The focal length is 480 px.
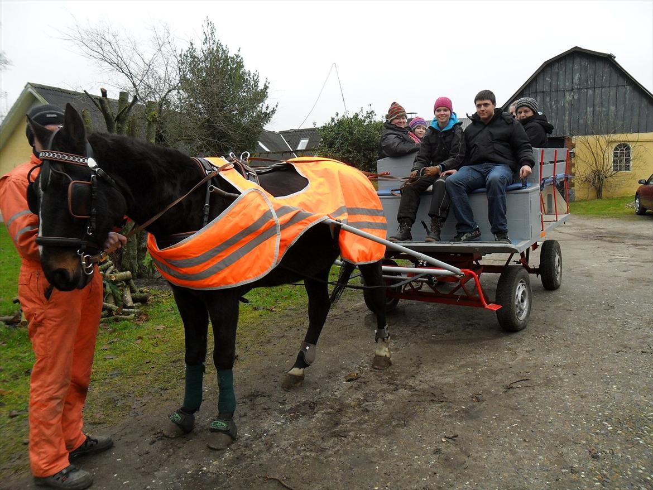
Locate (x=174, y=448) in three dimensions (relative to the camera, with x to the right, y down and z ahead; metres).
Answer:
(-0.95, 1.27, 3.02)

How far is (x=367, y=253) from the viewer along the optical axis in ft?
12.4

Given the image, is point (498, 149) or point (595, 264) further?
point (595, 264)

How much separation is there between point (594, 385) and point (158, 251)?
3.26 metres

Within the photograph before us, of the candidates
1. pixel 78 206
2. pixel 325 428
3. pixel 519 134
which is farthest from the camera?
pixel 519 134

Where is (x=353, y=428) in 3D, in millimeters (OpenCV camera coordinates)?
(179, 1218, 3195)

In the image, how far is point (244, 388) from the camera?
3.89m

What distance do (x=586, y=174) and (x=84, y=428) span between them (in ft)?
77.2

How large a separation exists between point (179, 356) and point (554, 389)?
3.27 metres

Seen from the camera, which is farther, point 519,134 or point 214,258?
point 519,134

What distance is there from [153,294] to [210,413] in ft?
11.6

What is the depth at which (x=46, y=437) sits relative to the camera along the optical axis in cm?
262

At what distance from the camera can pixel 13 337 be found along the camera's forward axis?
5.16 metres

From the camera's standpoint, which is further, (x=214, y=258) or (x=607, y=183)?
(x=607, y=183)

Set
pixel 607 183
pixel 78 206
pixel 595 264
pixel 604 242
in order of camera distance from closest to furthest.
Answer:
1. pixel 78 206
2. pixel 595 264
3. pixel 604 242
4. pixel 607 183

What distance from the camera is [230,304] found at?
292 centimetres

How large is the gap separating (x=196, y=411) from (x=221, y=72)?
43.2ft

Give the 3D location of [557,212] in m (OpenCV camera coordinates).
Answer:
(3.07, -0.43, 6.41)

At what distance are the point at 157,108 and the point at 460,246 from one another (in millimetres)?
6805

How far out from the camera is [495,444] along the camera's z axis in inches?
115

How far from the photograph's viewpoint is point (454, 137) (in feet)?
17.6

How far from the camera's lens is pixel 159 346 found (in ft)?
16.2

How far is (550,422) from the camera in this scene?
10.3ft
